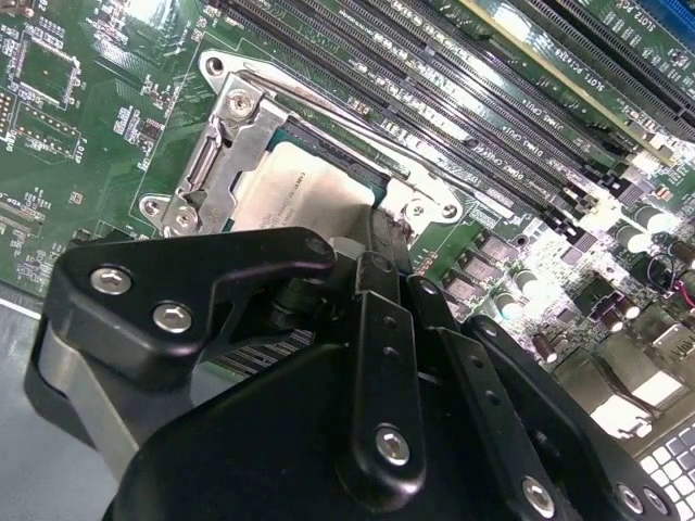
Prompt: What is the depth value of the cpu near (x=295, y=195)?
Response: 15.0 centimetres

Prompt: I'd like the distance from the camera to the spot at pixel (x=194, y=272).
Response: 8.5 centimetres

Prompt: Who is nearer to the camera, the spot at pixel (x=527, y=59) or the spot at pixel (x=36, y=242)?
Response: The spot at pixel (x=527, y=59)

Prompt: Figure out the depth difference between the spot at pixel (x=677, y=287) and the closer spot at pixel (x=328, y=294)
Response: 4.0 centimetres

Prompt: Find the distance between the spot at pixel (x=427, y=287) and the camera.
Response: 13.4 centimetres

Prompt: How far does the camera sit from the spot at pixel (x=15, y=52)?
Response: 13.5 centimetres

